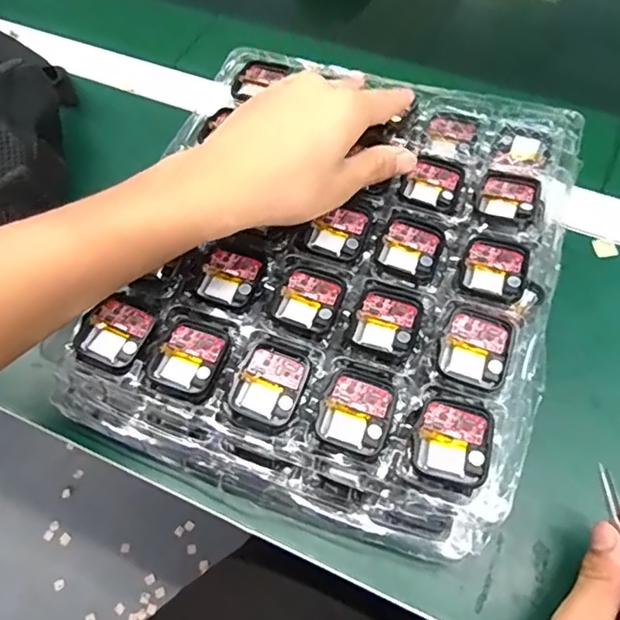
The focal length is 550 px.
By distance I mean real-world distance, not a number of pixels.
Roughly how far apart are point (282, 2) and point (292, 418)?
1135 mm

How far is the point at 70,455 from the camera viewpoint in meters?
1.063

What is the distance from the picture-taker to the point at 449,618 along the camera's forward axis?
0.310m

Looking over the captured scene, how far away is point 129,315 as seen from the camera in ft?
1.053

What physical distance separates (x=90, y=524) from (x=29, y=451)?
193 mm

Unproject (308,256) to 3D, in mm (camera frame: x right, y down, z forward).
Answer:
(-1, -33, 338)

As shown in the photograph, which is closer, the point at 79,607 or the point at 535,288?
the point at 535,288

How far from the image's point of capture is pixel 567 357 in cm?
38.2

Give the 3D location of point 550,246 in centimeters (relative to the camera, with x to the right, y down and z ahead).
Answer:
(15.9, -4.2, 36.1)

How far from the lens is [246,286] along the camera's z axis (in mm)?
327

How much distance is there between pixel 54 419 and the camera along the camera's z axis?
0.384 metres

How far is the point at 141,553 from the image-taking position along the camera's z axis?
3.240 feet

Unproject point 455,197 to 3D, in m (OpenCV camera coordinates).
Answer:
(0.094, -0.073, 0.354)

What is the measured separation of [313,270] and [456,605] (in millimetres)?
211

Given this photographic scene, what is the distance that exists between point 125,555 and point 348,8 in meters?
1.123

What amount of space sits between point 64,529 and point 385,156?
97.4 cm

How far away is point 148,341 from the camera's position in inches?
12.32

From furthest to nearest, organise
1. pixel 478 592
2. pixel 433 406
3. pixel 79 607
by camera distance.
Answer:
pixel 79 607 > pixel 478 592 > pixel 433 406

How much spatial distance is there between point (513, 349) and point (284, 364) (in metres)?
0.124

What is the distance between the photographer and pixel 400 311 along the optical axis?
317 millimetres

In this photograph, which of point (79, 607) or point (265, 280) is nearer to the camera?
point (265, 280)

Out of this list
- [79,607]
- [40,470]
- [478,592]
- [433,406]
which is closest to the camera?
[433,406]

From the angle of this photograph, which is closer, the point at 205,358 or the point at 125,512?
the point at 205,358
